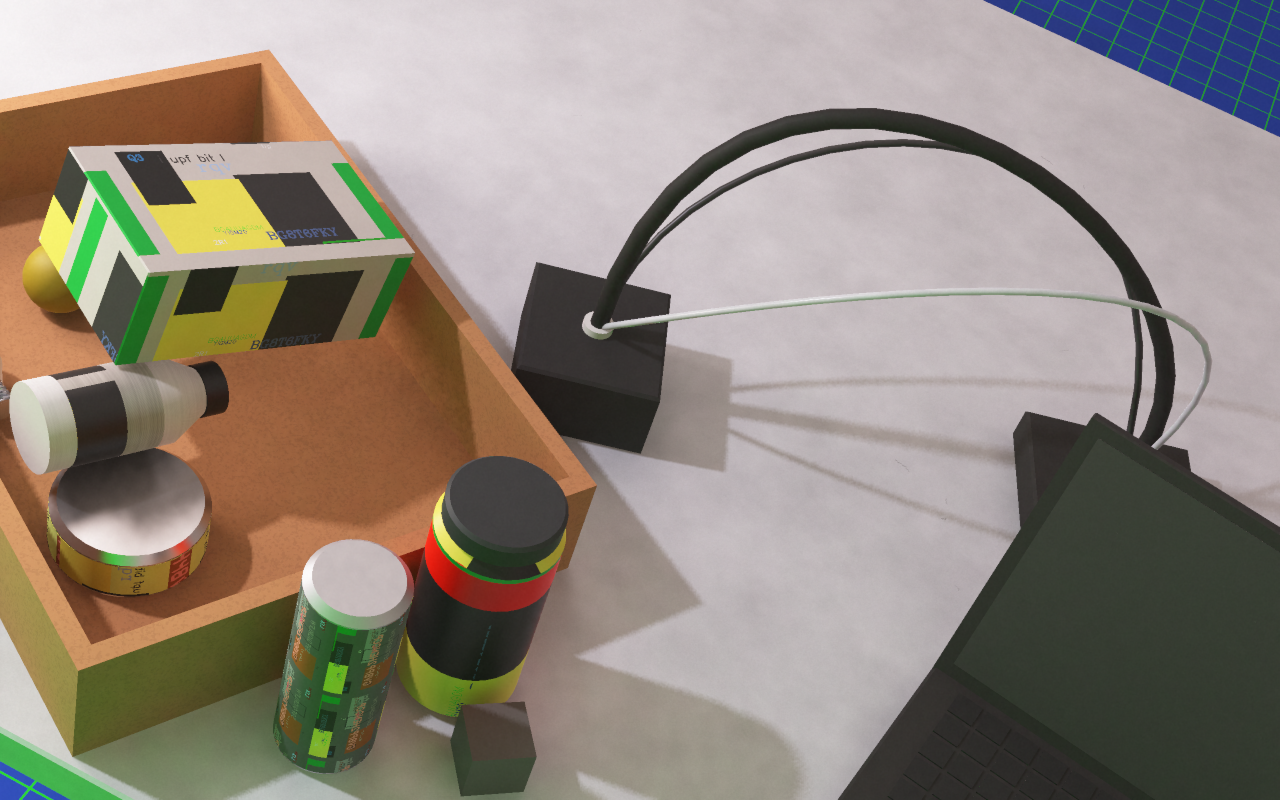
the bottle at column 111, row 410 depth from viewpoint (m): 1.000
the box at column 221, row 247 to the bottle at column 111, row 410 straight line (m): 0.103
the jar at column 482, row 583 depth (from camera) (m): 0.935
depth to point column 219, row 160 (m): 1.073
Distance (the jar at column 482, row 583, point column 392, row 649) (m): 0.054
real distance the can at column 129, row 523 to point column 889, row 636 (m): 0.443
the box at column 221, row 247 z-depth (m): 1.016
